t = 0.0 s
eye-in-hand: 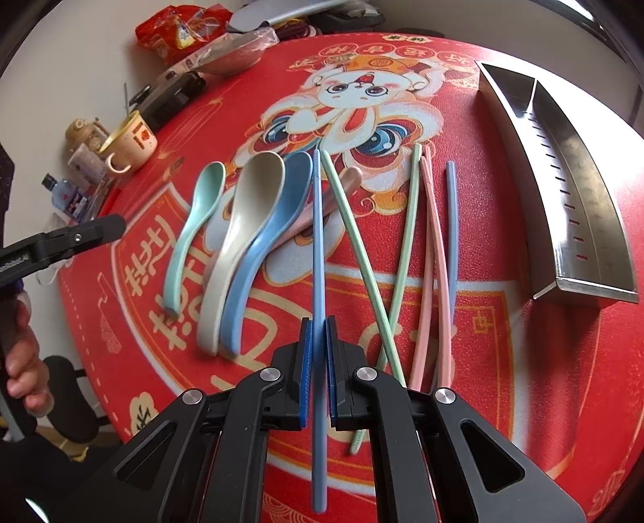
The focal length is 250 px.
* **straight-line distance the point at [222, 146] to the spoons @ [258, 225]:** 6.9 in
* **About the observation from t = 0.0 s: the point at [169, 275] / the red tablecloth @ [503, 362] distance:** 9.6 in
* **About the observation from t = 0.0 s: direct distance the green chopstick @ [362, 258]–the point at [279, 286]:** 2.4 in
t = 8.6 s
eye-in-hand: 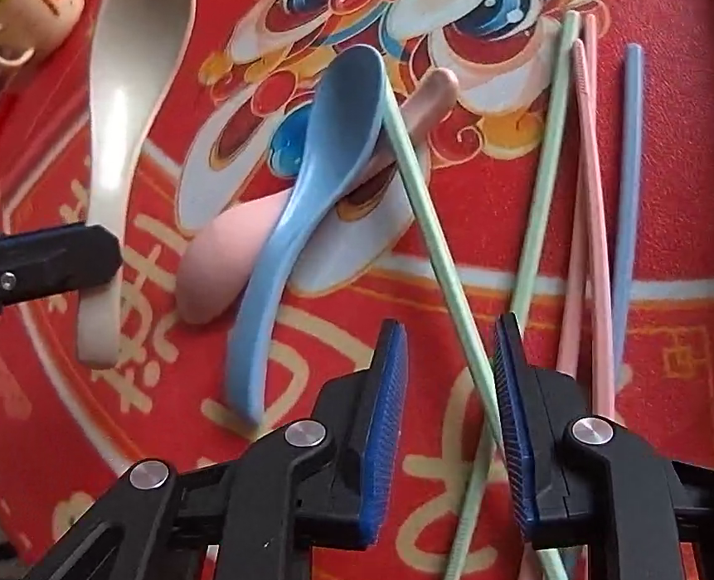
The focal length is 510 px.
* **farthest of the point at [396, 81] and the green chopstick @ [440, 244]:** The point at [396, 81]
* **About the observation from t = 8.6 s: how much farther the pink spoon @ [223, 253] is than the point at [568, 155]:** 1.1 in
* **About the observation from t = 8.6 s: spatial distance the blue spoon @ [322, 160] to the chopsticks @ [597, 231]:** 3.9 in
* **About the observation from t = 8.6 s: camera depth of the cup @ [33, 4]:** 12.4 in
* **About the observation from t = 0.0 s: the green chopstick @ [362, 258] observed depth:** 5.5 in
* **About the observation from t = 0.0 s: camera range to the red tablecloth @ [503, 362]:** 4.2 in
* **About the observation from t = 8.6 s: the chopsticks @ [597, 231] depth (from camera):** 5.7 in
